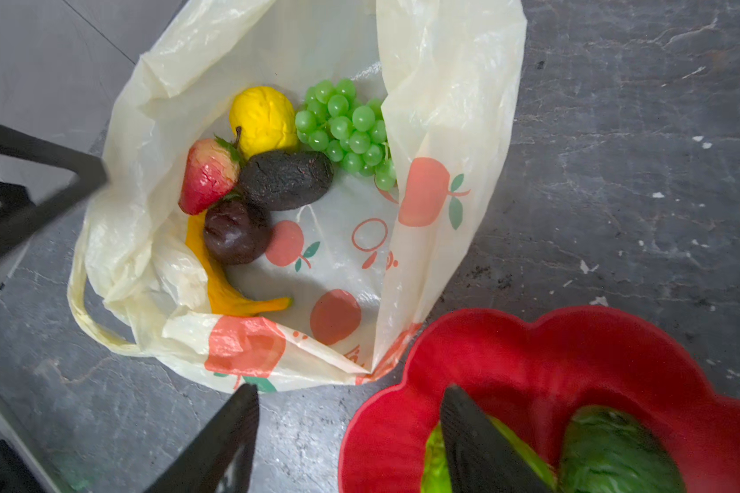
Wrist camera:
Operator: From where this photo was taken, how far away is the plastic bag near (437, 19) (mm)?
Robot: 157 millimetres
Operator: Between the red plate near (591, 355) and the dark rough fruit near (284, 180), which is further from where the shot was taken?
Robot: the dark rough fruit
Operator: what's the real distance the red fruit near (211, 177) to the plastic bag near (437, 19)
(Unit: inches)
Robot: 8 inches
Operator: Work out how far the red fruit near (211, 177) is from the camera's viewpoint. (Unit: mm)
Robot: 266 millimetres
